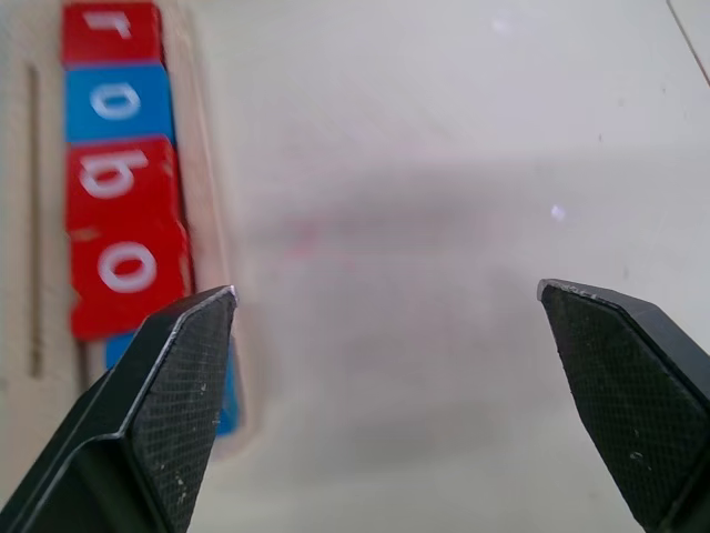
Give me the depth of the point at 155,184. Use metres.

Its depth is about 0.130 metres.

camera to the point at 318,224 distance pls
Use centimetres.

It's about 13.6 centimetres away.

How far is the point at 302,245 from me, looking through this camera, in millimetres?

132 millimetres or so.

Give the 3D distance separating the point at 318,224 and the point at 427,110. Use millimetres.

Straight line: 59 millimetres.

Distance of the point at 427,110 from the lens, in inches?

The depth is 6.1 inches.

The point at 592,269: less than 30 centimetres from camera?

Yes

